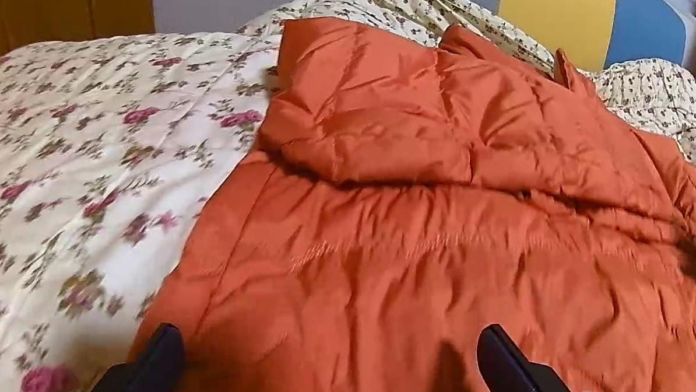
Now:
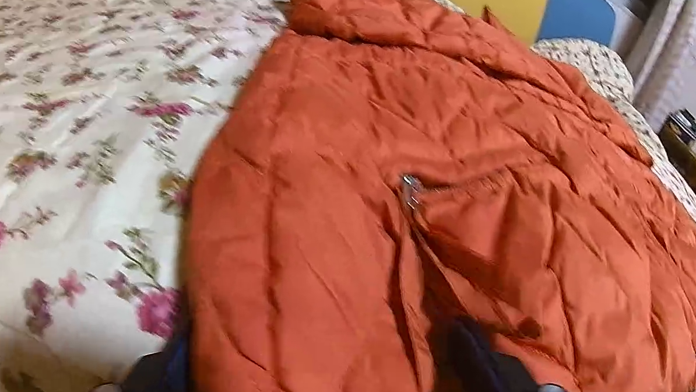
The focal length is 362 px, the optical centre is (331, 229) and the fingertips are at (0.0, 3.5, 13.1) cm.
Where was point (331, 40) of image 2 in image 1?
[311, 185]
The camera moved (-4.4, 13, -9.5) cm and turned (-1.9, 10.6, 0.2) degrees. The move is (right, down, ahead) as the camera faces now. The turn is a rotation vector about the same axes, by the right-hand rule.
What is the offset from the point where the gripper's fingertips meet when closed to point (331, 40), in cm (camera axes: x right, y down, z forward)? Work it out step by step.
Match in image 1: (311, 185)
Lens distortion: too large to triangulate
Estimated depth ≈ 26.7 cm
Right of the camera ≈ 0.0 cm
Down from the camera ≈ -15.5 cm
From the fingertips = (right, down, depth) − fingertips = (0.0, -15.5, 26.7) − (0.0, 3.5, 13.1) = (0.0, -19.0, 13.6) cm
Between the fingers? no
